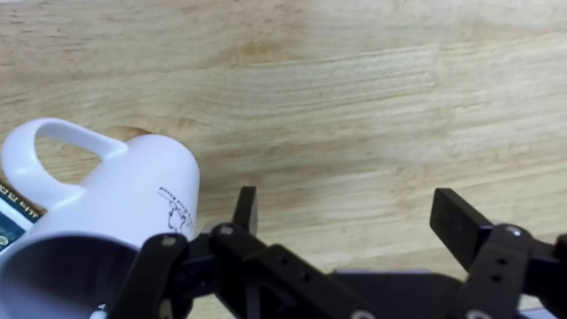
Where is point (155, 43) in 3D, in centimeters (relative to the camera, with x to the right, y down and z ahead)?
(-8.8, -8.0, 22.2)

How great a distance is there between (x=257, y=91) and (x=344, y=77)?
0.067m

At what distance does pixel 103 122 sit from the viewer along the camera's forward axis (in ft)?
0.797

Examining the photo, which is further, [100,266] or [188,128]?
[188,128]

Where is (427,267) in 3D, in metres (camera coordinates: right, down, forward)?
(0.153, 0.115, 0.350)

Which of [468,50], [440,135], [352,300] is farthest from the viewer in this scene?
[440,135]

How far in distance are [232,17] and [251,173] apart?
122mm

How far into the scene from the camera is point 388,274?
0.096 metres

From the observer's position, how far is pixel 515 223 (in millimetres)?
334

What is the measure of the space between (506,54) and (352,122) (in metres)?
0.127

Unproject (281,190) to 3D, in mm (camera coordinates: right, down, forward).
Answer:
(-4, 26, 286)

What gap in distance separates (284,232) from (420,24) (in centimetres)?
20.6

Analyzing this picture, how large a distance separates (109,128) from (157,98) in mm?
45

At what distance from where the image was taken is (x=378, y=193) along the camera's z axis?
0.298m

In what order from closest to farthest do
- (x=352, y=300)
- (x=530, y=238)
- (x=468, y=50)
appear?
(x=352, y=300) → (x=530, y=238) → (x=468, y=50)

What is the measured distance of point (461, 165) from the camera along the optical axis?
29.4 cm

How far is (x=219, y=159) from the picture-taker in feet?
0.874

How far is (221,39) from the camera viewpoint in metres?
0.225

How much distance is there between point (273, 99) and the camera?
0.248 metres

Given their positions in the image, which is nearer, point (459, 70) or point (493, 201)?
point (459, 70)

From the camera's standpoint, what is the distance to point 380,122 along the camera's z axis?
0.266 meters

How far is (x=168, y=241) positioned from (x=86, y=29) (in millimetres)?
181

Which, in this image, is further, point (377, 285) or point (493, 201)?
point (493, 201)
